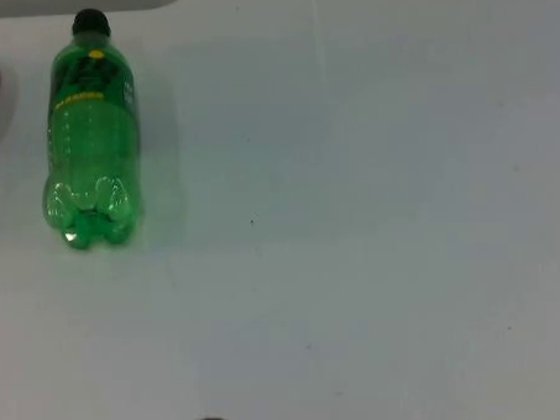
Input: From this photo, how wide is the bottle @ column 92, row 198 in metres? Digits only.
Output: 0.061
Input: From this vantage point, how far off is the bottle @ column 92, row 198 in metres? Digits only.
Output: 0.488
